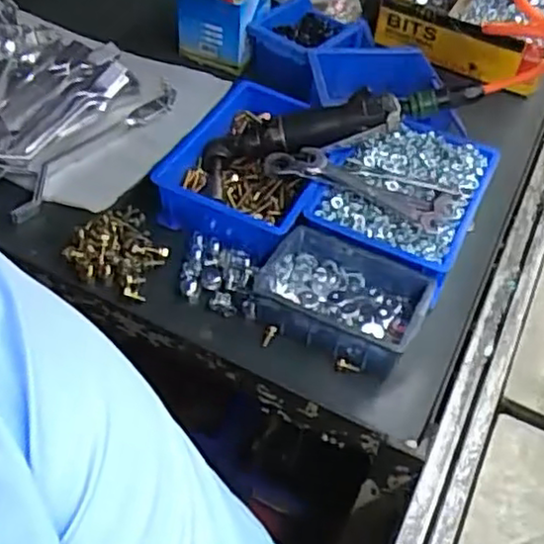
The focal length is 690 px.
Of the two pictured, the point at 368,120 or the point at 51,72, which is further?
the point at 51,72

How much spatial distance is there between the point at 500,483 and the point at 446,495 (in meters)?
0.049

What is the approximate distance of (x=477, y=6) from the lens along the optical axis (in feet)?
3.236

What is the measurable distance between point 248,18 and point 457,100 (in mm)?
312

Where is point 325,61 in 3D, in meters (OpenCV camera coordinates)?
(0.067, -0.260, 0.840)

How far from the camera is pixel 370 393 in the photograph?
60.5 centimetres

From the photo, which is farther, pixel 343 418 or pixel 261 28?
pixel 261 28

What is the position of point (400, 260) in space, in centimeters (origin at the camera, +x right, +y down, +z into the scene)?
(11.8, -1.1, 63.4)

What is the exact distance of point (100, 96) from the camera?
79.3 cm

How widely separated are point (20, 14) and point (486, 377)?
0.735 metres

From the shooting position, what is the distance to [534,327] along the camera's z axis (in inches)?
26.52

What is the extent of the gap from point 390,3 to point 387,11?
1.2cm

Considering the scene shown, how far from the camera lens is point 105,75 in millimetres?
806

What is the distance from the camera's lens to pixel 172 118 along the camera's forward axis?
842 millimetres

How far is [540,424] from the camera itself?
1.998 ft

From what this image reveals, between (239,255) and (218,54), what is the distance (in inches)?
13.92

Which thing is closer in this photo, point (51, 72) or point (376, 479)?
point (376, 479)

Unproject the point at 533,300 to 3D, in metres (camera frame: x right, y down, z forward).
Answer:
(0.264, 0.028, 0.695)

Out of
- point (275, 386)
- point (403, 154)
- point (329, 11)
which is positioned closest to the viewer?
point (275, 386)

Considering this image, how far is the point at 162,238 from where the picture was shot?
700 millimetres

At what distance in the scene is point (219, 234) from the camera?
27.60 inches

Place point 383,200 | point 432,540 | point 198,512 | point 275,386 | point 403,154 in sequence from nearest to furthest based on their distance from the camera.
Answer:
point 198,512
point 432,540
point 275,386
point 383,200
point 403,154

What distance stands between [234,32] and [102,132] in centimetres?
21.6
